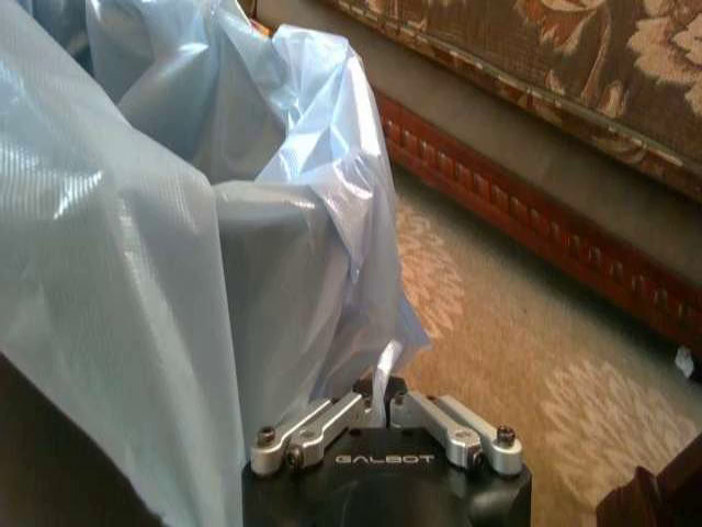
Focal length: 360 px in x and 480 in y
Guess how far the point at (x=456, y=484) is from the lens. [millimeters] ~120 mm
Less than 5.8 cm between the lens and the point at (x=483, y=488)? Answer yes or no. No
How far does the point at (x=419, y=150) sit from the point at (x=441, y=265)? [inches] ~7.1 in
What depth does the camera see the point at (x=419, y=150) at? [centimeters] ~72.8 cm
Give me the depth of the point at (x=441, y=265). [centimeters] ~70.5 cm
